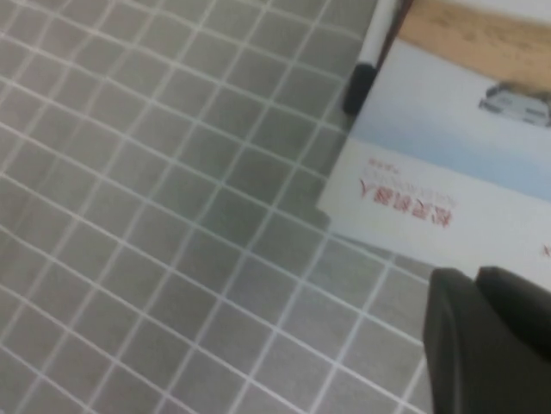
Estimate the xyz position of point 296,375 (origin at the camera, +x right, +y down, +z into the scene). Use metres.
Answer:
(0.019, 0.113, 0.361)

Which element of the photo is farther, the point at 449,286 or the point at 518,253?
the point at 518,253

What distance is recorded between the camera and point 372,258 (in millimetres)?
370

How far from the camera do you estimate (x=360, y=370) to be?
35.2 cm

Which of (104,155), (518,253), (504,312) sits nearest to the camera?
(504,312)

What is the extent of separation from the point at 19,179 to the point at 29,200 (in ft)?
0.079

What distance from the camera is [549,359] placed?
7.8 centimetres

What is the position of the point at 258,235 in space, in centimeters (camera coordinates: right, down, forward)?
(-0.7, 1.7, 39.4)

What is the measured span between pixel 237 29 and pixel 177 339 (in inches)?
10.36

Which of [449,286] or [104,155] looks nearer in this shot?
[449,286]

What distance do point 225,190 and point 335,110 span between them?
0.106 m

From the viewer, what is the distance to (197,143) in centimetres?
42.9

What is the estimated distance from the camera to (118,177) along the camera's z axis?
0.438 m

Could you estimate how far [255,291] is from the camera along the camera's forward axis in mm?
383

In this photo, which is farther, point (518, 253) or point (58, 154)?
point (58, 154)

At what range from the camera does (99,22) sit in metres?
0.488

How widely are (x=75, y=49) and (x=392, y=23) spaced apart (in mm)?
286

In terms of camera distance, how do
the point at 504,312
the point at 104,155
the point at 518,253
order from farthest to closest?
the point at 104,155
the point at 518,253
the point at 504,312

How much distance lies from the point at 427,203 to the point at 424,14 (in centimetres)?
14.8

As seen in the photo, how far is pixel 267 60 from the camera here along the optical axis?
43.5 centimetres

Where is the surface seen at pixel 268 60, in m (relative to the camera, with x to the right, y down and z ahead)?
(0.000, -0.127, 0.435)

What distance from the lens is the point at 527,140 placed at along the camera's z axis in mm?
348

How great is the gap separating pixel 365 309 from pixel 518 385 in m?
0.299
